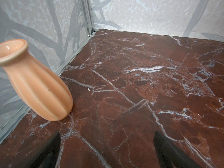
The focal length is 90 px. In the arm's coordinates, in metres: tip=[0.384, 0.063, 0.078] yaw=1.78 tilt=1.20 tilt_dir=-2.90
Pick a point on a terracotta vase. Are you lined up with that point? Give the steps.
Terracotta vase: pixel (31, 87)
Going straight down, the gripper lands at: (109, 150)
Gap right in the image ≈ -0.086 m
Gap up in the image ≈ 0.047 m
Image right, in the arm's axes = (cos(yaw), sin(yaw)) = (cos(1.78), sin(1.78)) = (-0.208, 0.978)
Image up, in the arm's axes = (-sin(yaw), cos(yaw)) = (-0.978, -0.208)
Move = gap right · image right + gap up · image up = -0.086 · (-0.208, 0.978) + 0.047 · (-0.978, -0.208) = (-0.028, -0.094) m
Target = tip + move = (0.384, 0.063) + (-0.028, -0.094) = (0.356, -0.031) m
Distance to move = √((-0.028)² + (-0.094)²) = 0.098 m
Lined up (within 0.02 m)? 0.098 ≥ 0.02, so no
